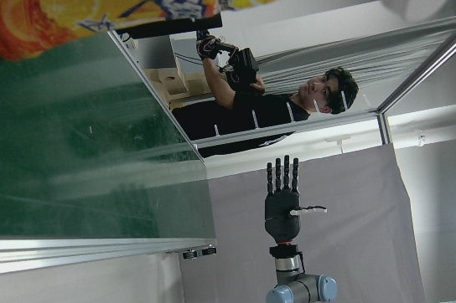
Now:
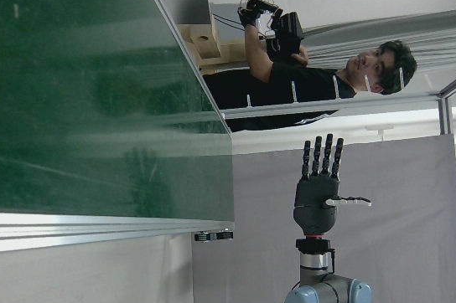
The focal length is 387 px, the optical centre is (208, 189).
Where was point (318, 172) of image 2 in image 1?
[281, 188]
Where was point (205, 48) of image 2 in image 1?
[173, 86]
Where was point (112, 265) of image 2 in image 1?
[119, 285]
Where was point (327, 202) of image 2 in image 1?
[291, 212]
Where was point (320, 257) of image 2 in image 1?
[291, 260]
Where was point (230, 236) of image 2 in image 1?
[214, 251]
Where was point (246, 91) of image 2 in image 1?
[213, 123]
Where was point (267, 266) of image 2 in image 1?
[249, 275]
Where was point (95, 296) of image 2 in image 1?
out of view
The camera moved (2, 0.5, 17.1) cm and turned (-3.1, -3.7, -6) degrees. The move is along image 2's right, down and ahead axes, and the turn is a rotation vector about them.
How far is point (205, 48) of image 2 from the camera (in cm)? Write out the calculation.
Match in image 1: (173, 86)
Lens distortion: small
With the camera's turn undone = (173, 86) rotated by (3.1, 3.7, 6) degrees = (210, 62)
Disparity in y = 62 − 48 = 14 px
Pixels from centre = 62 − 189 = -127 px
Depth = (focal length × move down − pixels from centre × move ahead) / disparity = (387 × 0.5 − (-127) × 17.1) / 14 = (193.5 − (-2171.7)) / 14 = 2365.2 / 14 = 168.9 cm
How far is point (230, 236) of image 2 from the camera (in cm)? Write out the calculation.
Match in image 1: (214, 251)
Lens distortion: small
With the camera's turn undone = (214, 251) rotated by (3.1, 3.7, 6) degrees = (233, 231)
Disparity in y = 231 − 236 = -5 px, too small to triangulate
Depth by eye ≈ 117.0 cm
